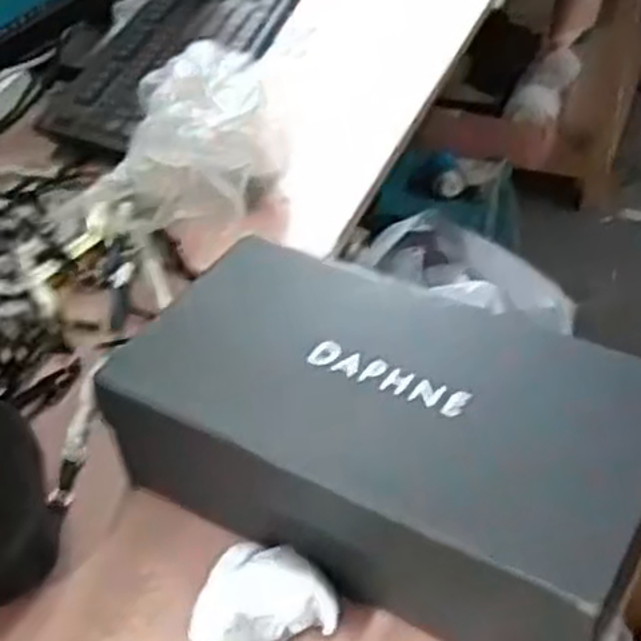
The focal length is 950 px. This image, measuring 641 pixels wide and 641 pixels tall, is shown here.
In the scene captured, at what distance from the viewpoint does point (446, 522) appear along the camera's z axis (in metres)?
0.47

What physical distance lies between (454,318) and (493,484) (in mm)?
106

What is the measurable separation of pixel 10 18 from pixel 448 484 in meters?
0.64

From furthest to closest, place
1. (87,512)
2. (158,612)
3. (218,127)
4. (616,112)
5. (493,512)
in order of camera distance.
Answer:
(616,112) > (218,127) > (87,512) > (158,612) > (493,512)

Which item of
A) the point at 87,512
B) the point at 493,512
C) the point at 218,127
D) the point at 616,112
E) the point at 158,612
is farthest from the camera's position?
the point at 616,112

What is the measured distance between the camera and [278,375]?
536mm

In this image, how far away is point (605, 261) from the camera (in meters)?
1.80

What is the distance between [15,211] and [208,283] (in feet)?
0.91

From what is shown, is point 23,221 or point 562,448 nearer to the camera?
point 562,448

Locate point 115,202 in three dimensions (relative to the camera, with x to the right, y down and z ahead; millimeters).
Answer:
(-174, -100, 803)

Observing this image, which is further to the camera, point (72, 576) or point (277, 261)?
point (277, 261)

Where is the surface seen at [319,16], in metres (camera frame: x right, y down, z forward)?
(-0.001, -0.346, 1.086)

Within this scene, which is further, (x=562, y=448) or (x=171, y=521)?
(x=171, y=521)

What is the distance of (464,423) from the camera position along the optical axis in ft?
1.65

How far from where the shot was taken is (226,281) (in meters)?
0.60

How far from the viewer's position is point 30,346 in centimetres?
68.5

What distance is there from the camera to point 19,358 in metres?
0.68

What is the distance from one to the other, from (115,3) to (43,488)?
0.66 m

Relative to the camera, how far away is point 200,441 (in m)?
0.52

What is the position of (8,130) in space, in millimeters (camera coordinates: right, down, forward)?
(-313, -191, 945)

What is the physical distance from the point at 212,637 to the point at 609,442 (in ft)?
0.73

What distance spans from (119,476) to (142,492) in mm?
22

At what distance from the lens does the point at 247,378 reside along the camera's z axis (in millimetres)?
535
